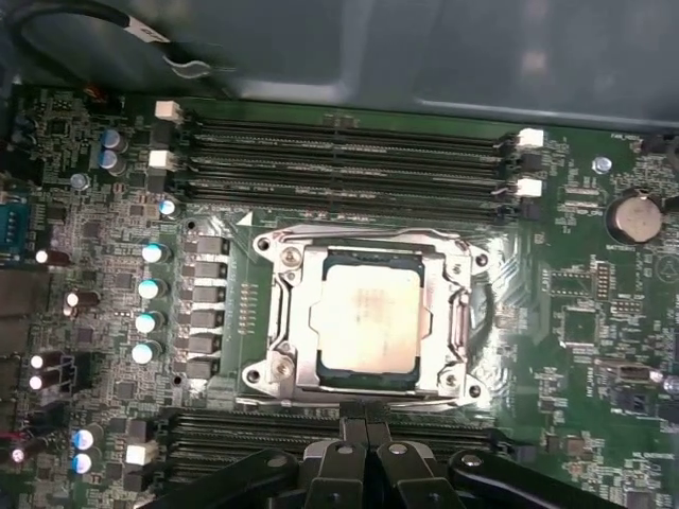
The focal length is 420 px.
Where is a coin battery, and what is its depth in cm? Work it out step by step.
Position in the image: (633, 215)
Endpoints: (612, 236), (657, 200)
Size in pixels = sqrt((657 - 612)^2 + (236 - 200)^2) = 58 px
True size: about 2.4 cm
Depth = focal length * true size / size in pixels = 420 * 2.4 / 58 = 17.4 cm
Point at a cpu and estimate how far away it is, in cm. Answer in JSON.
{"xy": [366, 318], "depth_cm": 17.5}
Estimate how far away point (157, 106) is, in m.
0.168
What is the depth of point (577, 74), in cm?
15.2
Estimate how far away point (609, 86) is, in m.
0.158
